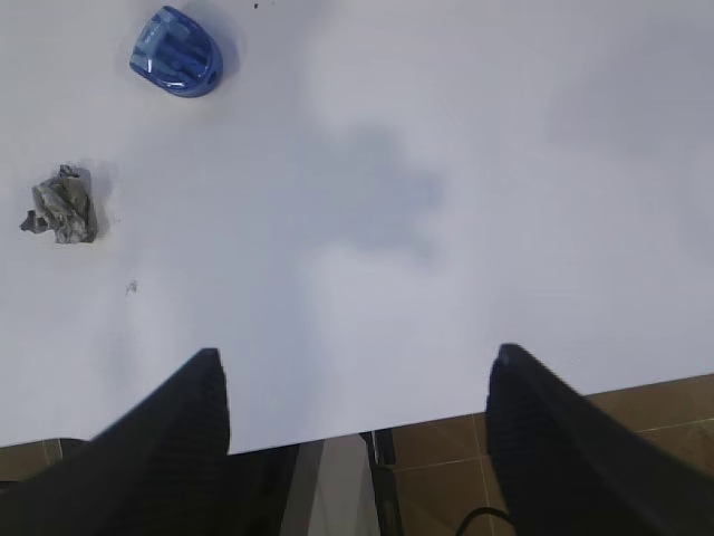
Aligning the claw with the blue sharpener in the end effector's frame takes 8.2 centimetres to the left and 4.9 centimetres up.
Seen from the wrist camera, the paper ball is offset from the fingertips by 13.8 centimetres to the left.
